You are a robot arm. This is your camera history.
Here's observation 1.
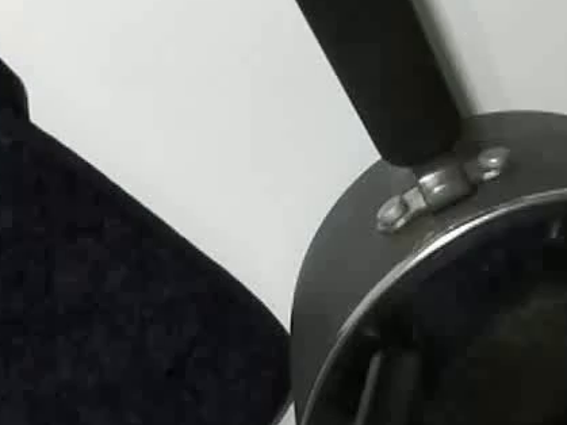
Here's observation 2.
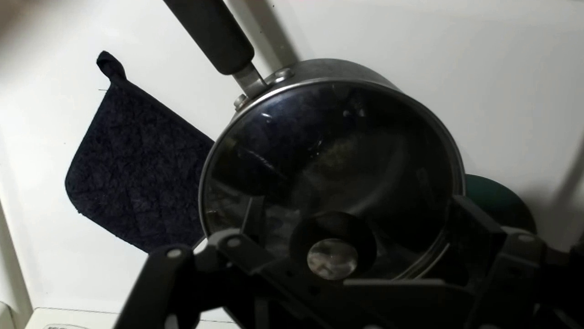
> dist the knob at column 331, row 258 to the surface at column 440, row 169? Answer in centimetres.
About 10.2 centimeters
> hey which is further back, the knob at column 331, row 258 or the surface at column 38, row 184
The surface at column 38, row 184
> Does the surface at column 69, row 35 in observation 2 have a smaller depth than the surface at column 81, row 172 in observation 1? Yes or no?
Yes
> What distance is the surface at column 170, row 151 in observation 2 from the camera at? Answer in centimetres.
About 34.3 centimeters
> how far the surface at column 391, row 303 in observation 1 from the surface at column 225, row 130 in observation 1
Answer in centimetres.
About 13.2 centimeters
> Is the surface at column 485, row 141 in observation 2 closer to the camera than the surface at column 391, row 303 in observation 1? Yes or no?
No
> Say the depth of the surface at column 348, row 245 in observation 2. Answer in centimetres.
About 19.6 centimeters
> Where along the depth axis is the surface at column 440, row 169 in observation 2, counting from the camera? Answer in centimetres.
About 23.4 centimeters
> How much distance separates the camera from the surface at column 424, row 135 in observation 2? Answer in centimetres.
About 22.0 centimeters
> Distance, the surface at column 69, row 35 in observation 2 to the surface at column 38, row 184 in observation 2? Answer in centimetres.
About 17.2 centimeters
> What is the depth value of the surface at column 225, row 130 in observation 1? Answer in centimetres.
About 40.2 centimeters
